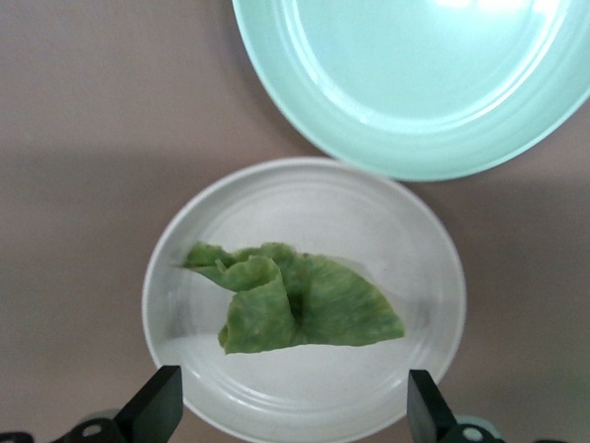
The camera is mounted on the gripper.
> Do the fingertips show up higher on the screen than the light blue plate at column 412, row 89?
no
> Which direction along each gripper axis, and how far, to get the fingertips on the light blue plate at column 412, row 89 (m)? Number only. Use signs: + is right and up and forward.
0.060, 0.140, 0.055
